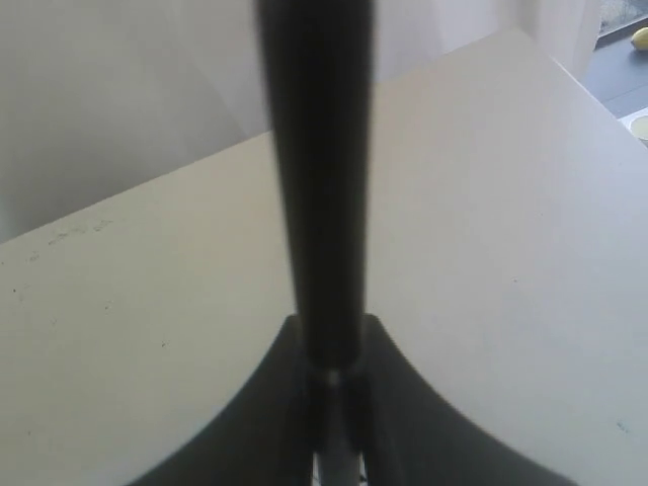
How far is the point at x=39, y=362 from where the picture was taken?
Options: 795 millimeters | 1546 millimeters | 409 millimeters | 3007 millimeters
409 millimeters
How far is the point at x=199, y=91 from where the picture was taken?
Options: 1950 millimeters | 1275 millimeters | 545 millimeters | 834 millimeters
545 millimeters
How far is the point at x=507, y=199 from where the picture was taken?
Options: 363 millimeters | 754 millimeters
363 millimeters
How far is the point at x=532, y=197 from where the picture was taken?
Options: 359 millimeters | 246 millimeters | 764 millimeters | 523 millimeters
359 millimeters
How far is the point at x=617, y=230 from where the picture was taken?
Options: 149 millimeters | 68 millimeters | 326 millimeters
326 millimeters
